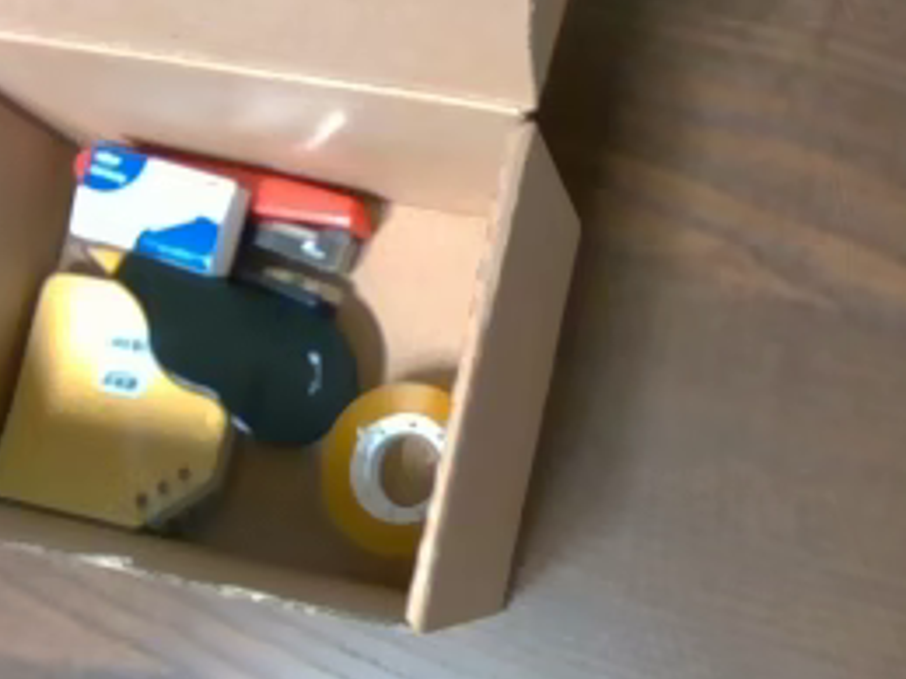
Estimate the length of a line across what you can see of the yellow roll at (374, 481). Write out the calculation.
Real size ≈ 5.3 cm
Edges: (358, 545), (399, 386)
Size in pixels = √((399 - 358)² + (545 - 386)²) = 164 px
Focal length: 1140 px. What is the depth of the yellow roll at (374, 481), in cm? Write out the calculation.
Depth = focal length · real size / size in pixels = 1140 · 5.3 / 164 = 36.8 cm
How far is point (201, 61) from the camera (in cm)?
30.5
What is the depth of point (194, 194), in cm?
36.3
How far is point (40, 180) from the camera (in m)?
0.390
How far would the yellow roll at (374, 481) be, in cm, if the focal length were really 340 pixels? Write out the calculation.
Depth = focal length · real size / size in pixels = 340 · 5.3 / 164 = 11.0 cm
